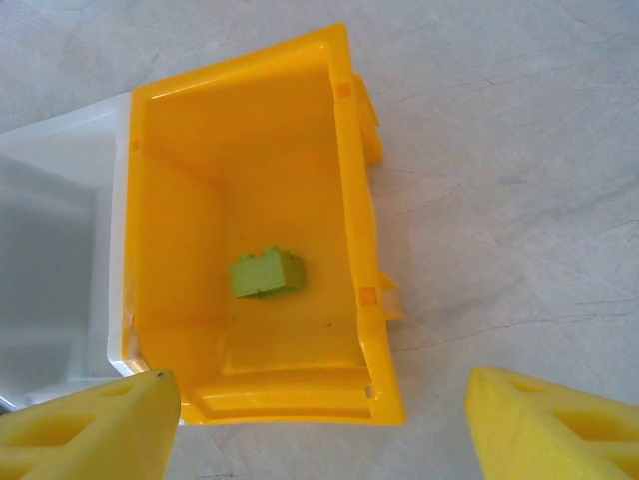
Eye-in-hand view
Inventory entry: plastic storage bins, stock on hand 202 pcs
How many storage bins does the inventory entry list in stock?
202 pcs
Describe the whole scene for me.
A yellow-orange plastic bin sits on a pale, marbled grey surface with a green toy brick lying inside it. A grey-white bin is right beside it on the left, partly cut off by the frame. Two yellow gripper fingers show at the bottom corners.
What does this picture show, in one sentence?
A wrist-camera view looking down into a yellow-orange bin holding a single green toy brick, with a grey-white bin next to it.
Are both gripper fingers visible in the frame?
Yes, both are visible.
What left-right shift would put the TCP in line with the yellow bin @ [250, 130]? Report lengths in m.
0.043 m to the left, approximately.
